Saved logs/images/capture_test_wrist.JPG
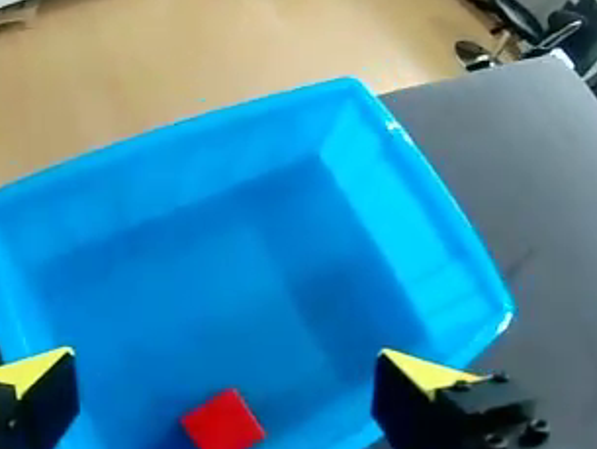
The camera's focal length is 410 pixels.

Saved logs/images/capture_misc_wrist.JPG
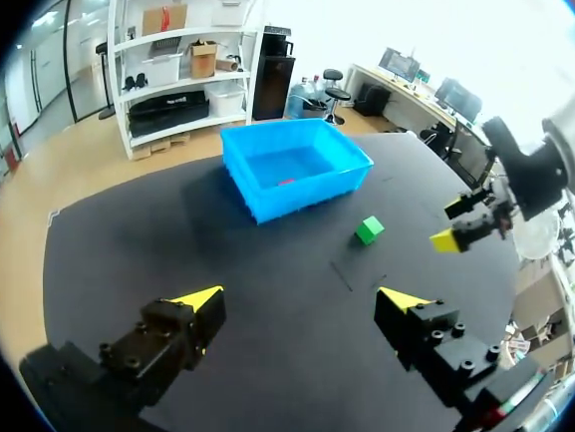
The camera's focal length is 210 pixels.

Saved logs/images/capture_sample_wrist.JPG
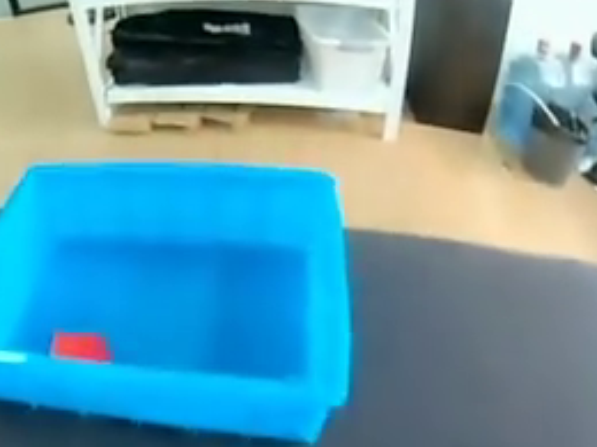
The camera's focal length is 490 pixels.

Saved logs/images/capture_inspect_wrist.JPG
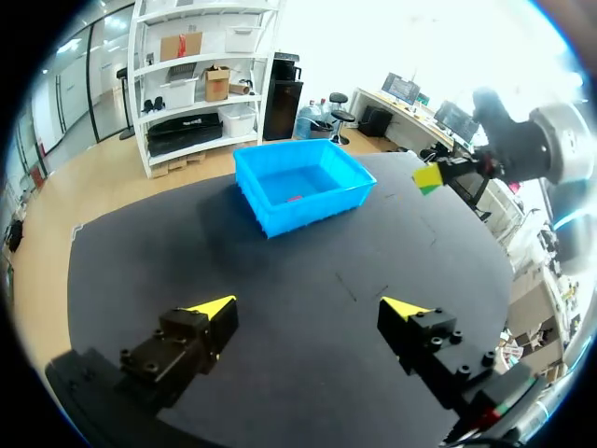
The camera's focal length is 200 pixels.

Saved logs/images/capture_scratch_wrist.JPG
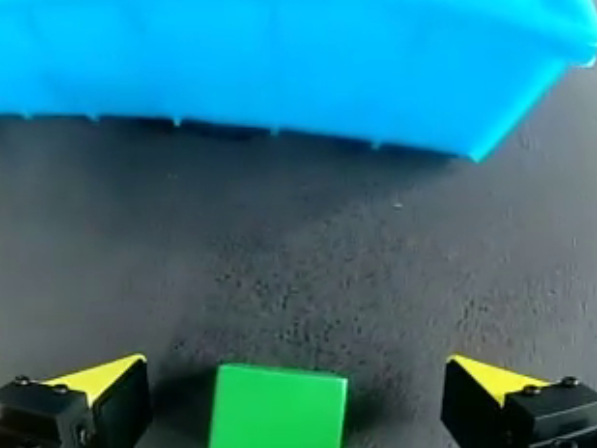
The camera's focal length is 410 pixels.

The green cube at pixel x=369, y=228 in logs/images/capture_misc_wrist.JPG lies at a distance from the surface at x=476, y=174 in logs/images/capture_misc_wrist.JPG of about 182.0 centimeters.
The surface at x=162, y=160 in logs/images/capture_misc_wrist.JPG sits 139.0 centimeters from the camera.
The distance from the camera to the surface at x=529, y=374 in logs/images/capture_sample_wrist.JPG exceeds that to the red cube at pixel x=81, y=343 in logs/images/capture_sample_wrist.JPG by 5.4 centimeters.
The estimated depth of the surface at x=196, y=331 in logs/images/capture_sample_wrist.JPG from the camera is 31.6 centimeters.
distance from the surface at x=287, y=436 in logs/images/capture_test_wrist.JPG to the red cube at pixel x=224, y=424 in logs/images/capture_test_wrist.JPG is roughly 4.2 centimeters
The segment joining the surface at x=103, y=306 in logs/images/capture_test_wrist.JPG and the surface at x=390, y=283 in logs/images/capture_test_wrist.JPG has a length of 17.5 centimeters.
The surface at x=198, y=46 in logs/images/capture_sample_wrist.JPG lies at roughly 169.1 centimeters from the camera.
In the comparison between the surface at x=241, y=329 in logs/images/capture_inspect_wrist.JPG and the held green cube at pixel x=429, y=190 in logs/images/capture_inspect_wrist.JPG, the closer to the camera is the held green cube at pixel x=429, y=190 in logs/images/capture_inspect_wrist.JPG.
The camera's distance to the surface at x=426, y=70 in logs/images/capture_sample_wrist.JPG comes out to 183.8 centimeters.
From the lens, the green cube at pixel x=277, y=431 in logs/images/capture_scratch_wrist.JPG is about 8.1 centimeters away.
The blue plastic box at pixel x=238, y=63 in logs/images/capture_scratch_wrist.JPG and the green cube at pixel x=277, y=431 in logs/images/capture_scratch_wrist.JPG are 9.1 centimeters apart.
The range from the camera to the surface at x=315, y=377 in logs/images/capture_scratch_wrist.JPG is 8.6 centimeters.
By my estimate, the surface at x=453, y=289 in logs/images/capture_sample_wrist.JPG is 36.9 centimeters from the camera.
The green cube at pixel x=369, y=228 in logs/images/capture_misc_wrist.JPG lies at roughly 30.3 centimeters from the camera.
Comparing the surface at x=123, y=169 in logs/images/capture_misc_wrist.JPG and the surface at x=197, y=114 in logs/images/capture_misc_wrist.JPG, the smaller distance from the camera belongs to the surface at x=123, y=169 in logs/images/capture_misc_wrist.JPG.
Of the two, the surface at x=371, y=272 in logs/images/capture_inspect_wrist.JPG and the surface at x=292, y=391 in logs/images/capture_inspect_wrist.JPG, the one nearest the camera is the surface at x=292, y=391 in logs/images/capture_inspect_wrist.JPG.
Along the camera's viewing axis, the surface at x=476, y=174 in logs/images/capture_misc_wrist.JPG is 123.8 centimeters out.
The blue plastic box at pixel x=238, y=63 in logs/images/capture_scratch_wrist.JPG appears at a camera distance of 10.2 centimeters.
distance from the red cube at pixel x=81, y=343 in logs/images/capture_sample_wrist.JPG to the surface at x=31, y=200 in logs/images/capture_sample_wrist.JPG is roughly 12.3 centimeters
